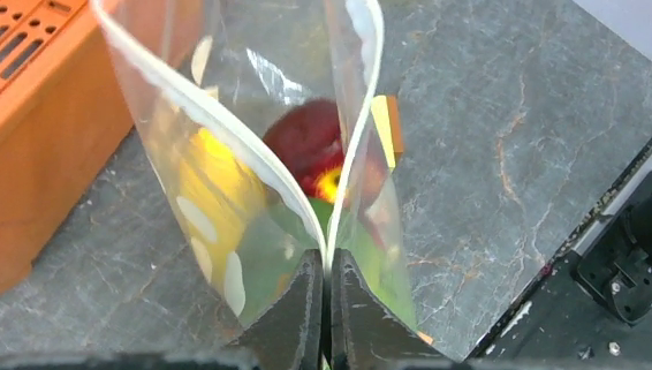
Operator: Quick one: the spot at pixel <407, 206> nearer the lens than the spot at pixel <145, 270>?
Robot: no
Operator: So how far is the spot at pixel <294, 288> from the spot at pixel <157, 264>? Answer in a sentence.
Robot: The real-world distance between the spot at pixel <294, 288> and the spot at pixel <157, 264> is approximately 294 millimeters.
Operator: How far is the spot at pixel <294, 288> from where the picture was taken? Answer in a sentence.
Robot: The camera is separated from the spot at pixel <294, 288> by 110 millimeters.
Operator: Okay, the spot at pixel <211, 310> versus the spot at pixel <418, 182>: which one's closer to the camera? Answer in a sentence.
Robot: Comparing the spot at pixel <211, 310> and the spot at pixel <418, 182>, the smaller distance from the camera belongs to the spot at pixel <211, 310>.
